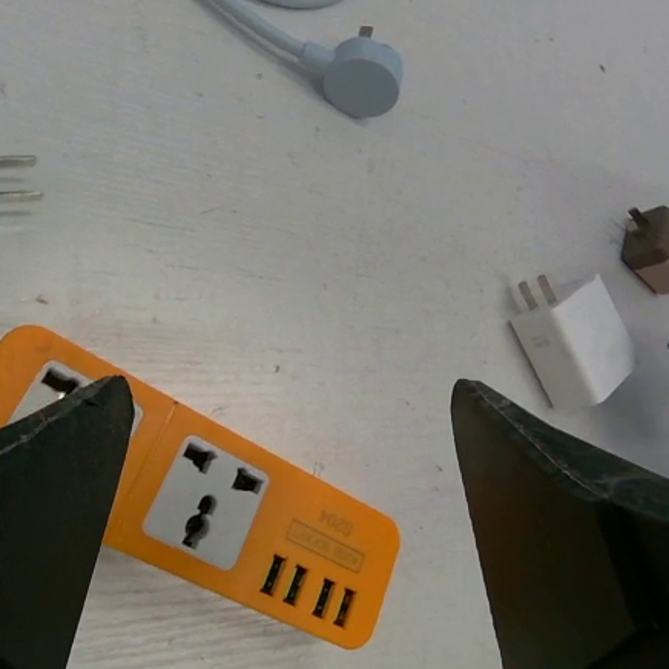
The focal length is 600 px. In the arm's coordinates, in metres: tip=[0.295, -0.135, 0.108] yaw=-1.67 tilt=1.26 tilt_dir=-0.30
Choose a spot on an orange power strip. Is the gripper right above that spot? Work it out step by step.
Orange power strip: pixel (210, 507)
Where the gripper would land: (198, 424)
Gap right in the image ≈ 0.009 m
Gap up in the image ≈ -0.026 m
Image right, in the arm's axes = (cos(yaw), sin(yaw)) = (cos(-1.67), sin(-1.67)) = (-0.099, -0.995)
Image up, in the arm's axes = (-sin(yaw), cos(yaw)) = (0.995, -0.099)
Move = gap right * image right + gap up * image up = 0.009 * (-0.099, -0.995) + (-0.026) * (0.995, -0.099) = (-0.027, -0.006) m
Goal = tip + move = (0.295, -0.135) + (-0.027, -0.006) = (0.268, -0.141) m
Distance to move = sqrt((-0.027)^2 + (-0.006)^2) = 0.028 m
Lined up (within 0.02 m)? 0.028 >= 0.02, so no
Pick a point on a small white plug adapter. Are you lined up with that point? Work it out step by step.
Small white plug adapter: pixel (573, 335)
Where the gripper would land: (198, 424)
Gap right in the image ≈ 0.197 m
Gap up in the image ≈ 0.060 m
Image right, in the arm's axes = (cos(yaw), sin(yaw)) = (cos(-1.67), sin(-1.67)) = (-0.099, -0.995)
Image up, in the arm's axes = (-sin(yaw), cos(yaw)) = (0.995, -0.099)
Move = gap right * image right + gap up * image up = 0.197 * (-0.099, -0.995) + 0.060 * (0.995, -0.099) = (0.040, -0.202) m
Goal = tip + move = (0.295, -0.135) + (0.040, -0.202) = (0.335, -0.337) m
Distance to move = sqrt(0.040^2 + (-0.202)^2) = 0.206 m
Lined up (within 0.02 m)? 0.206 >= 0.02, so no
